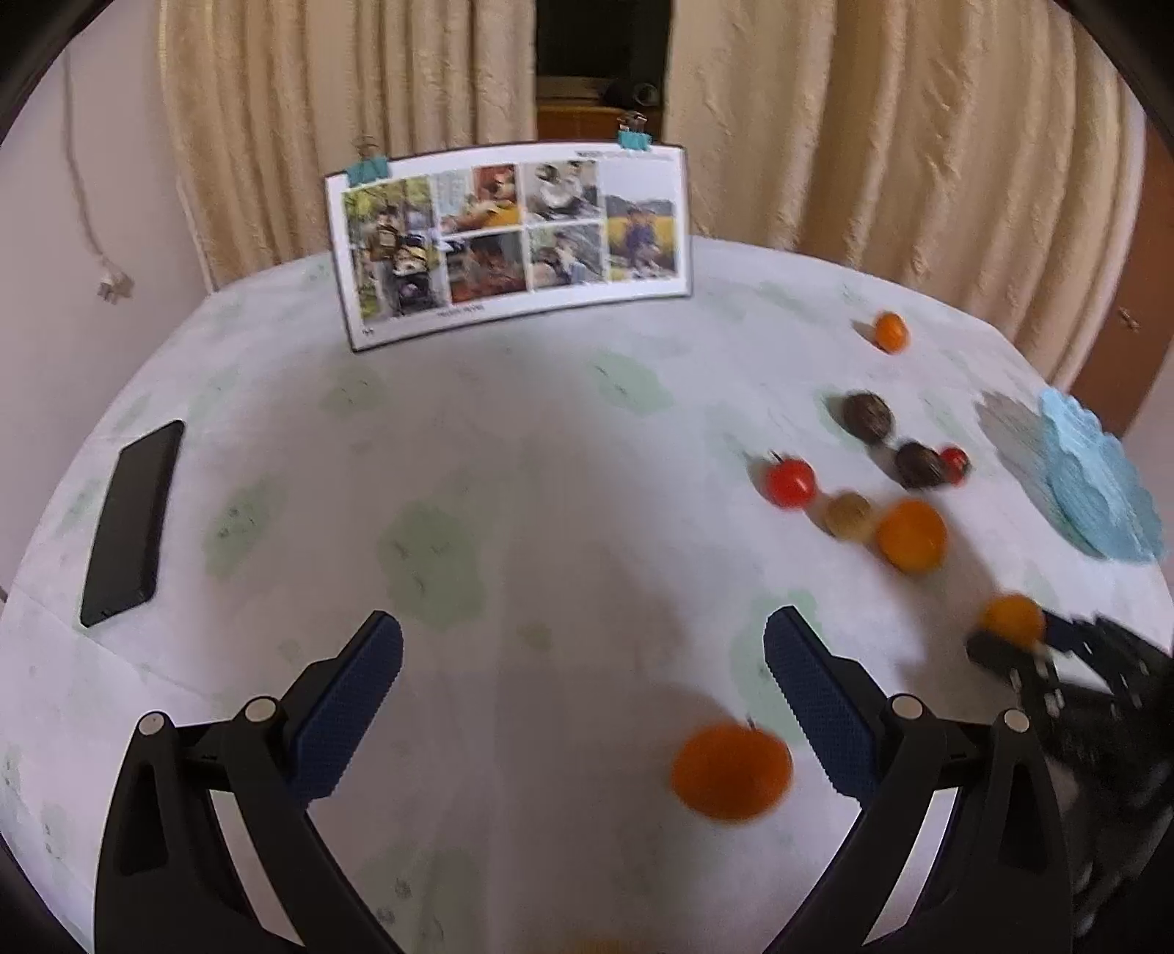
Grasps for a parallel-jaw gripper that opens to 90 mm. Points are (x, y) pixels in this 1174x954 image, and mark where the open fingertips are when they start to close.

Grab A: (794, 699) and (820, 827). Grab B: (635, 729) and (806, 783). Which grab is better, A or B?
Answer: B

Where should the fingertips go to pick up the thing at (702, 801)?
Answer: [[715, 709], [726, 848]]

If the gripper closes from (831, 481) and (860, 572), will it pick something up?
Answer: Yes

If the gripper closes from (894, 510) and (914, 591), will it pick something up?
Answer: Yes

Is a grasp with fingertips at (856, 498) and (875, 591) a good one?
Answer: No

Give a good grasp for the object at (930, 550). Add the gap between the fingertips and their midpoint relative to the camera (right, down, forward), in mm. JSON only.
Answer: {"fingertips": [[892, 503], [914, 600]], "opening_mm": 63, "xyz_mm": [168, 33, 191]}

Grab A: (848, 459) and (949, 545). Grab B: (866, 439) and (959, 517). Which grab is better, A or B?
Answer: B

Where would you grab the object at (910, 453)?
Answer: [[864, 440], [960, 515]]

